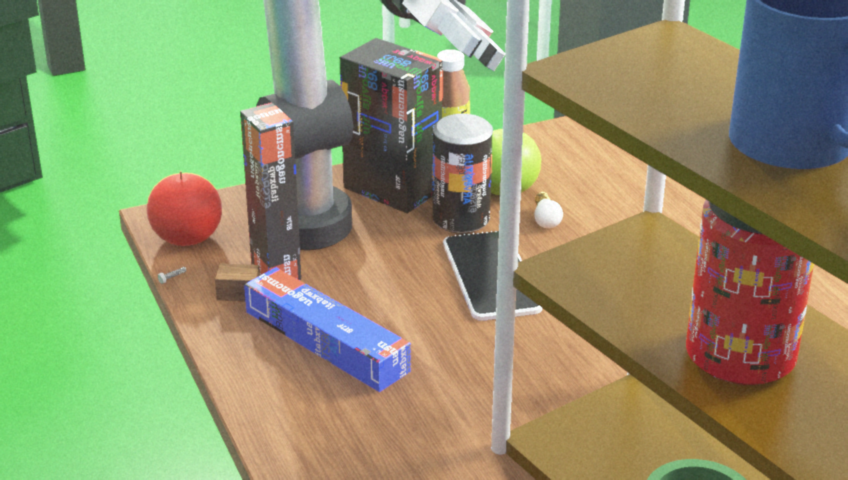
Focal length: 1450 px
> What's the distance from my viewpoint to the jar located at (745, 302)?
That's 1.04 meters.
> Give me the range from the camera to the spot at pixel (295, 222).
It's 1.52 meters away.
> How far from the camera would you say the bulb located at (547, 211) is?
1.63 meters.
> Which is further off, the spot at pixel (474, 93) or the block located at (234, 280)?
It's the spot at pixel (474, 93).
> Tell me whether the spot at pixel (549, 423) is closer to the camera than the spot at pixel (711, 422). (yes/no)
no
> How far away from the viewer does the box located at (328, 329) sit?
Its depth is about 1.42 meters.
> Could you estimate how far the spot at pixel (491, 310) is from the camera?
Somewhere near 1.50 meters.
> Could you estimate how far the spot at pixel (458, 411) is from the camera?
Roughly 1.38 meters.
